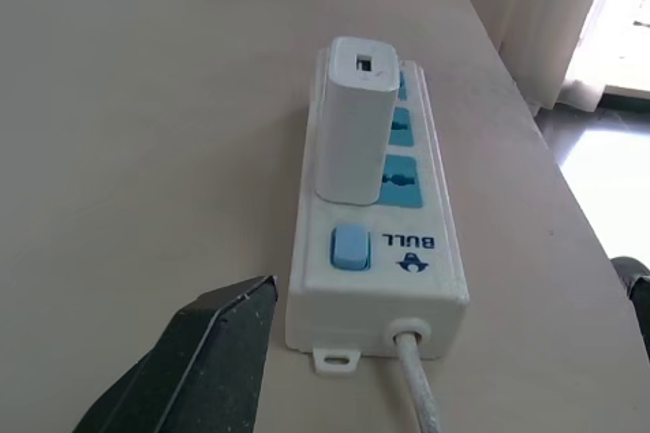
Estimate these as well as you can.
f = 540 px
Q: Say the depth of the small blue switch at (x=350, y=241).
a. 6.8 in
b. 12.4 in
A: a
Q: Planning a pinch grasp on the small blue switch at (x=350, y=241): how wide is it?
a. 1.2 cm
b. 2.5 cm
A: a
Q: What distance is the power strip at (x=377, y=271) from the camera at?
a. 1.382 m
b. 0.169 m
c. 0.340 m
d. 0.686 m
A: b
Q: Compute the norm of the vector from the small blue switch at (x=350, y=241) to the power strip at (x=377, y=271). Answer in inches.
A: 0.5 in.
